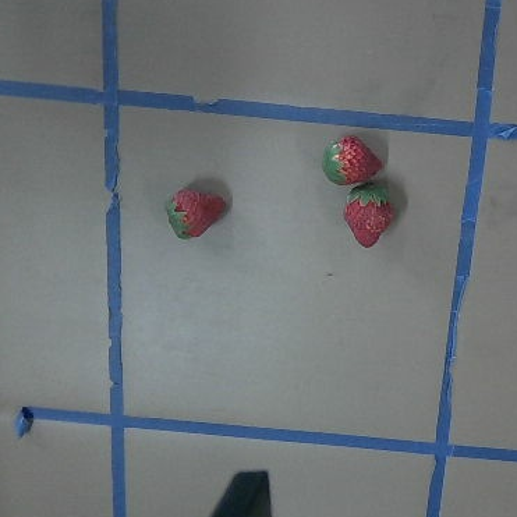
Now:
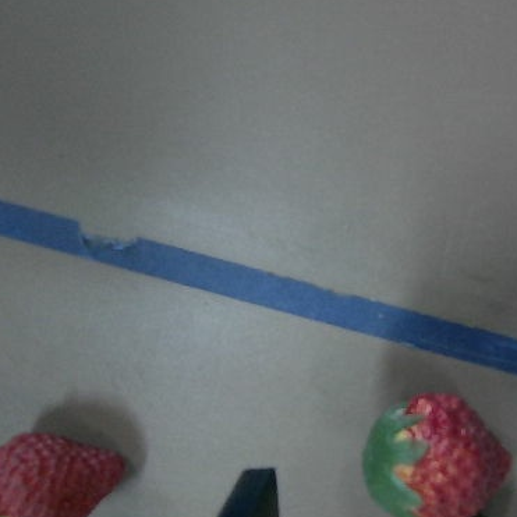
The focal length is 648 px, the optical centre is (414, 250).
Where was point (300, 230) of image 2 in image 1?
[283, 83]
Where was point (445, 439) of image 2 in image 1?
[350, 145]
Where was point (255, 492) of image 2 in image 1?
on the gripper
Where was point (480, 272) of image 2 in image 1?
[355, 87]
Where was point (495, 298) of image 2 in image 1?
[363, 97]
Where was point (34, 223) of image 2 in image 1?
[174, 100]
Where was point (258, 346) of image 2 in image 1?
[273, 136]
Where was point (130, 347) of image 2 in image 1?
[220, 148]
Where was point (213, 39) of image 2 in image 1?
[239, 13]
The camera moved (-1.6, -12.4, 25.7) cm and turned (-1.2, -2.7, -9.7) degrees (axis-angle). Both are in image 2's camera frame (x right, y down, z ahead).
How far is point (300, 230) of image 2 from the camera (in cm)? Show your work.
In image 1: (283, 83)
Lens distortion: small
Corrected for the turn = (283, 83) rotated by (1.2, 2.7, 9.7) degrees = (345, 53)
Shift in y = 53 − 230 = -177 px
Pixels from centre = 53 − 250 = -197 px
Depth = (focal length × move down − pixels from centre × move ahead) / shift = (648 × (-12.4) − (-197) × 25.7) / (-177) = (-8035.2 − (-5062.9)) / (-177) = -2972.3 / (-177) = 16.8 cm
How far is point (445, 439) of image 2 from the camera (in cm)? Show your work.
In image 1: (350, 145)
Lens distortion: small
Corrected for the turn = (350, 145) rotated by (1.2, 2.7, 9.7) degrees = (400, 125)
Shift in y = 125 − 439 = -314 px
Pixels from centre = 125 − 250 = -125 px
Depth = (focal length × move down − pixels from centre × move ahead) / shift = (648 × (-12.4) − (-125) × 25.7) / (-314) = (-8035.2 − (-3212.5)) / (-314) = -4822.7 / (-314) = 15.4 cm
